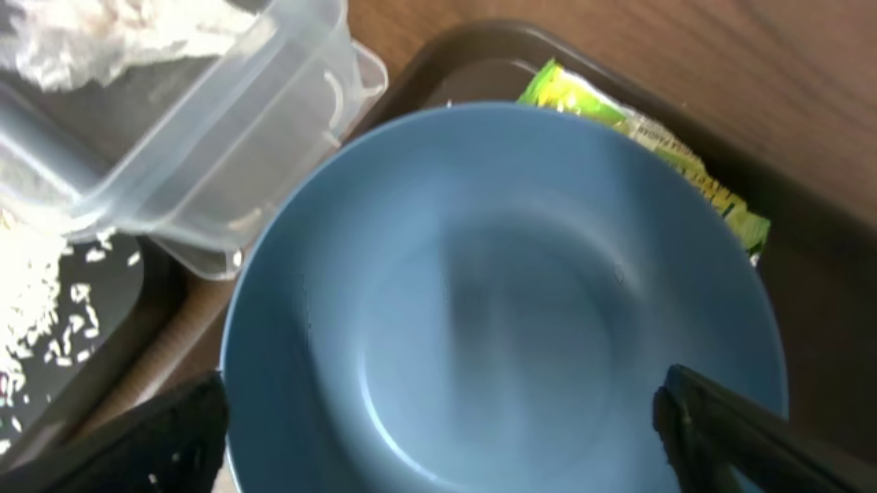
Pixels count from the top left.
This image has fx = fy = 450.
L/R of the small light-blue bowl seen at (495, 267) w.r.t. gripper ... right
tool tip to the small light-blue bowl along axis ... 12.0 centimeters
